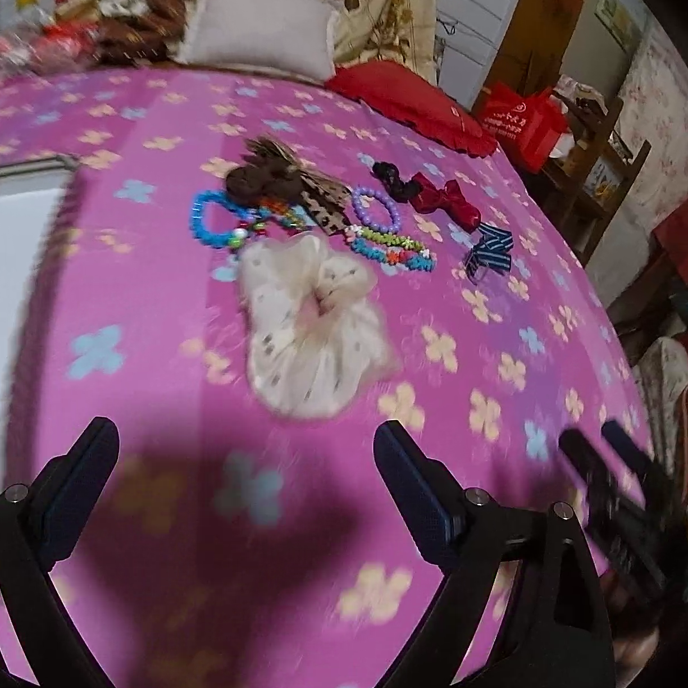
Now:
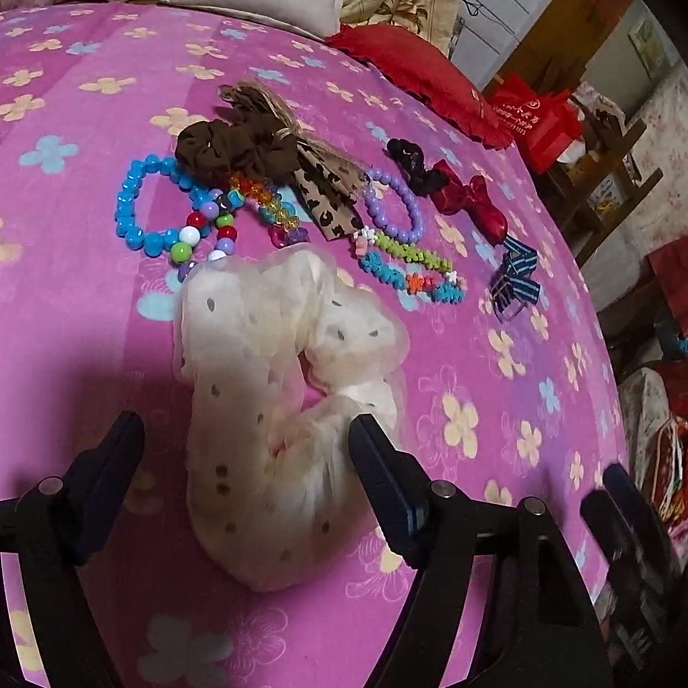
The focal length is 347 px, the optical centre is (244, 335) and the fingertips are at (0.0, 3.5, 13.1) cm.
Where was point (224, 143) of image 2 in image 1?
[254, 179]
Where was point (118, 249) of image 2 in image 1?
[195, 245]
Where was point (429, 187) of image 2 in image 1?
[407, 194]
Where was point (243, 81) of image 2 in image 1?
[261, 135]
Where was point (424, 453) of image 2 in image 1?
[410, 363]
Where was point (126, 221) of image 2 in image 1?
[198, 229]
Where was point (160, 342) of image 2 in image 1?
[228, 292]
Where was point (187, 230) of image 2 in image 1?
[237, 230]
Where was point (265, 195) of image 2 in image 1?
[283, 208]
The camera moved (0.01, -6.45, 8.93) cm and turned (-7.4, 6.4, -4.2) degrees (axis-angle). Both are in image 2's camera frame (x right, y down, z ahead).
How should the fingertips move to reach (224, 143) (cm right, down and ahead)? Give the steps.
Same point in image 1: (254, 179)
Lens distortion: large, but it mostly cancels out here
Without the rotation = (254, 179) rotated by (7.4, -6.4, 4.2) degrees = (228, 121)
Parallax in y = 121 − 143 = -22 px
Pixels from centre = 121 − 335 = -214 px
Depth = (focal length × move down − pixels from centre × move ahead) ÷ parallax = (347 × (-6.45) − (-214) × 8.93) ÷ (-22) = (-2238.15 − (-1911.02)) ÷ (-22) = -327.13 ÷ (-22) = 14.9 cm
Right of the camera ≈ -1.0 cm
Down from the camera ≈ -9.2 cm
From the fingertips = (right, down, depth) − fingertips = (-1.0, -9.2, 14.9) − (0.0, 3.5, 13.1) = (-1.0, -12.7, 1.8) cm
Between the fingers? no
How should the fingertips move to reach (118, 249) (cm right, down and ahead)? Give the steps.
Same point in image 1: (195, 245)
Lens distortion: small
Without the rotation = (195, 245) rotated by (7.4, -6.4, 4.2) degrees = (160, 187)
Parallax in y = 187 − 249 = -62 px
Pixels from centre = 187 − 335 = -148 px
Depth = (focal length × move down − pixels from centre × move ahead) ÷ parallax = (347 × (-6.45) − (-148) × 8.93) ÷ (-62) = (-2238.15 − (-1321.64)) ÷ (-62) = -916.51 ÷ (-62) = 14.8 cm
Right of the camera ≈ -5.8 cm
Down from the camera ≈ -3.9 cm
From the fingertips = (right, down, depth) − fingertips = (-5.8, -3.9, 14.8) − (0.0, 3.5, 13.1) = (-5.8, -7.4, 1.7) cm
Between the fingers? no
